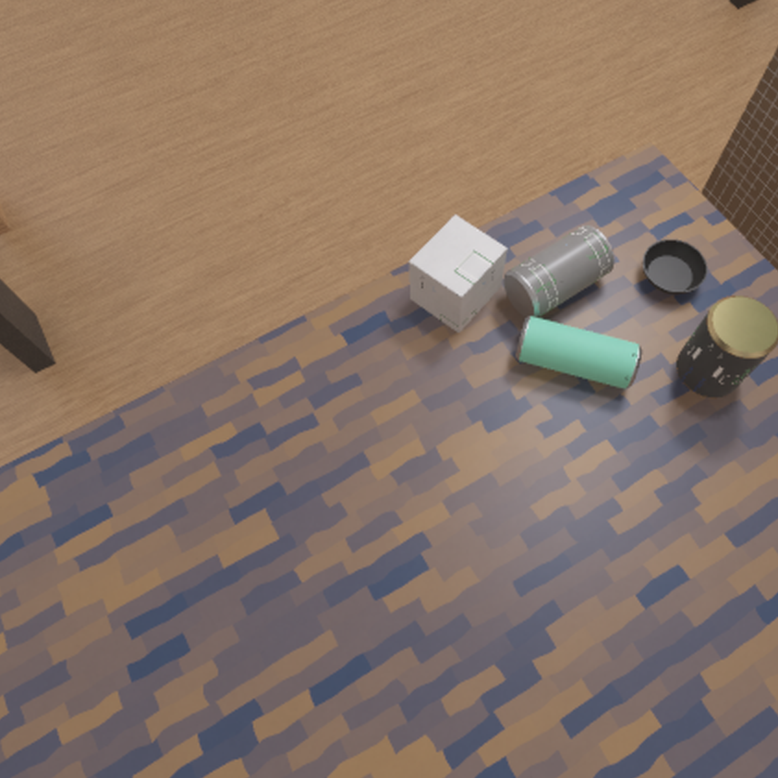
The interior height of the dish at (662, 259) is 20mm.
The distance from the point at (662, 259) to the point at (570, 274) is 153mm.
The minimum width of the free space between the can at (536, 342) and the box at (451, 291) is 58mm.
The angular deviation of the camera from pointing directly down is 24°.
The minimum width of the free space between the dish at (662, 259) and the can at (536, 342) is 91mm.
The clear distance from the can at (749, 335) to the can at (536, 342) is 49mm.
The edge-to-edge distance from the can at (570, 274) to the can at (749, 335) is 122mm.
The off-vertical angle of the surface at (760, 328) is 90°.
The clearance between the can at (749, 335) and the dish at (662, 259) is 57mm.
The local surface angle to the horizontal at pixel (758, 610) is 0°.
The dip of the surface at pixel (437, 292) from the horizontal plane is 89°.
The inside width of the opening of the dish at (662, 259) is 74mm.
